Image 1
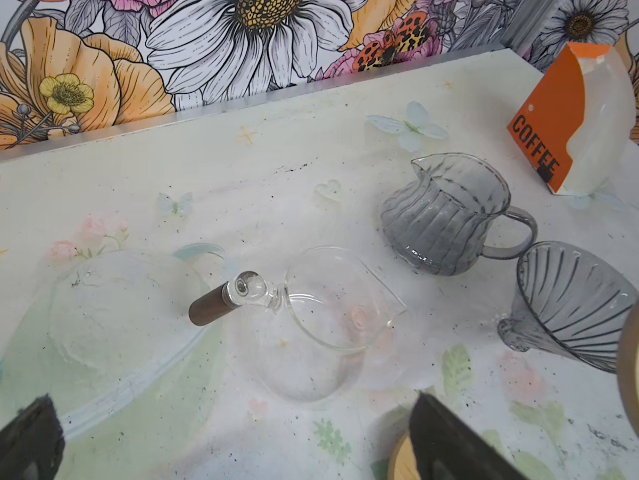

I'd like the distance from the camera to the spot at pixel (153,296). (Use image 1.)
34 centimeters.
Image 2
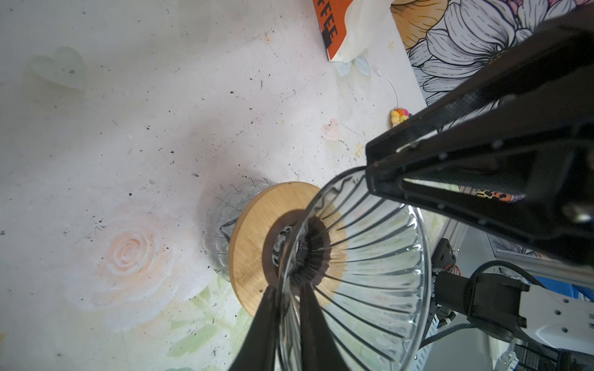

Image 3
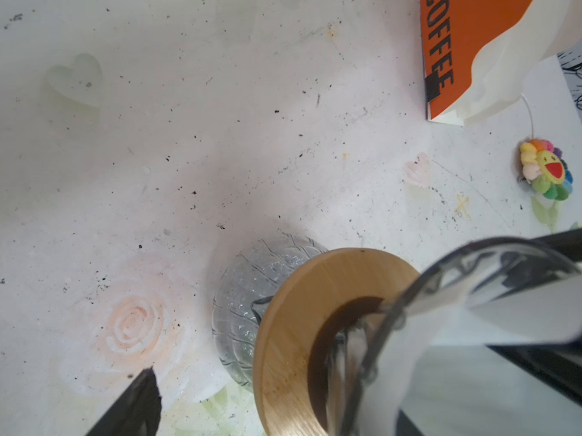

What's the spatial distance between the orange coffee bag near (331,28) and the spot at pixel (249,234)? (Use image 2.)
~30 centimeters
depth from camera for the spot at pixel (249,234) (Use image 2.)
14 centimeters, roughly.
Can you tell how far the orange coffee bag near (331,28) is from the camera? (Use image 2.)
The camera is 30 centimeters from the orange coffee bag near (331,28).
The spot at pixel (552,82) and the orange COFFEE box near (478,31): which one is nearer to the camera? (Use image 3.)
The nearer one is the orange COFFEE box near (478,31).
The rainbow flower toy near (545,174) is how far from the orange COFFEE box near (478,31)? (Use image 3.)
Just about 19 centimeters.
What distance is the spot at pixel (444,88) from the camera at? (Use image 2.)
The spot at pixel (444,88) sits about 50 centimeters away.
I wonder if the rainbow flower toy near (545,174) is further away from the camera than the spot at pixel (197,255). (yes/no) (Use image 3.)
Yes
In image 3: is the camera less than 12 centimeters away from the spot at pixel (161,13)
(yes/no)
No
